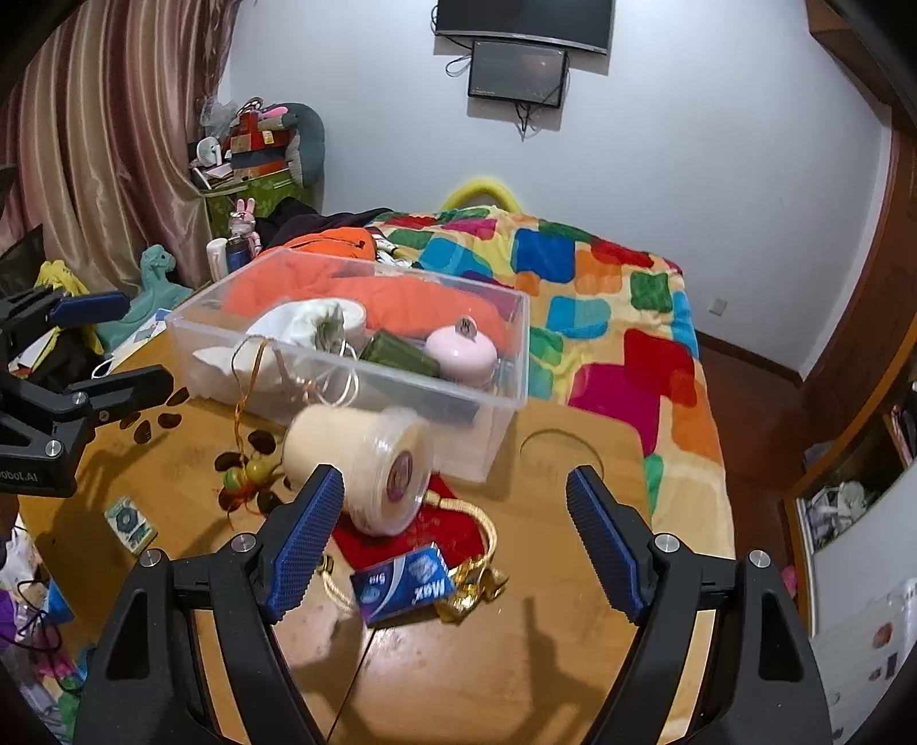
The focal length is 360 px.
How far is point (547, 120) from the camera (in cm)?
117.5
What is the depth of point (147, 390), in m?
0.11
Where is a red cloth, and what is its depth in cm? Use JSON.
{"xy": [459, 528], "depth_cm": 19.0}
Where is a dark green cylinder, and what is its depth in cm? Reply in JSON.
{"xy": [402, 353], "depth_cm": 24.4}
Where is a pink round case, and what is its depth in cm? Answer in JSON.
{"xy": [462, 353], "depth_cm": 27.2}
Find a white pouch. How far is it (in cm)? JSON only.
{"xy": [298, 327], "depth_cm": 22.0}
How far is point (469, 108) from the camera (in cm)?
122.7
